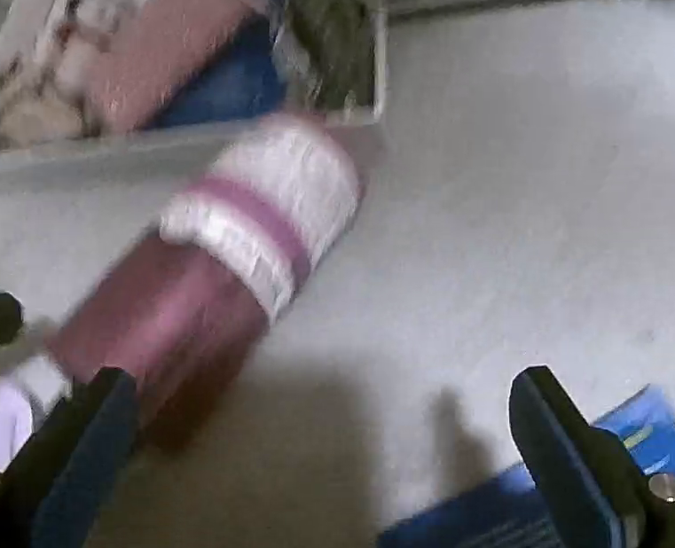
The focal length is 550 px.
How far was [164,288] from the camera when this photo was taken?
15.4cm

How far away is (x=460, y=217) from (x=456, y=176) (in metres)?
0.03

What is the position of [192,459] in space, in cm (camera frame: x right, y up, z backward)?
(-4.6, -6.0, -16.4)

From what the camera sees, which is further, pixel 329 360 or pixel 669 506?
pixel 329 360

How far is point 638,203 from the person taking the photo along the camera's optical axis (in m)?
0.20

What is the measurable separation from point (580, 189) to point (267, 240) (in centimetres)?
13.6

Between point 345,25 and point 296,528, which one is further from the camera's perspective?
point 345,25

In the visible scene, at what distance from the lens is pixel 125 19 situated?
11.66 inches

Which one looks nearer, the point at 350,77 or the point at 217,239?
the point at 217,239

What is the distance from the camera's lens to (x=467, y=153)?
0.24 meters

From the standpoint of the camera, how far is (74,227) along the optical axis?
25.2cm

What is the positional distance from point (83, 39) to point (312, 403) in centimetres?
25.7

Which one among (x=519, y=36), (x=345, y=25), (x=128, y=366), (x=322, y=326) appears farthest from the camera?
(x=519, y=36)

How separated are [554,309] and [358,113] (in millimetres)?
121

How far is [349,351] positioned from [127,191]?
15.4 centimetres

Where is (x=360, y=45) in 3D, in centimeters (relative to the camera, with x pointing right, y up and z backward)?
(1.1, 10.5, -23.6)

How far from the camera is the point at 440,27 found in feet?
1.11

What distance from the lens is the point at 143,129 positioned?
0.835ft

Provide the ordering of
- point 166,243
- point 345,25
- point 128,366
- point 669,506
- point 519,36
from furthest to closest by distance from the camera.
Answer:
point 519,36, point 345,25, point 166,243, point 128,366, point 669,506

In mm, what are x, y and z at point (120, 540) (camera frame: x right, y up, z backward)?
(-67, -85, -147)

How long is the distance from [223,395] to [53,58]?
23.5 cm

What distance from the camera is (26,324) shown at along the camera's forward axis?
213mm

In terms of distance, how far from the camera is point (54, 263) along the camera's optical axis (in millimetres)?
236
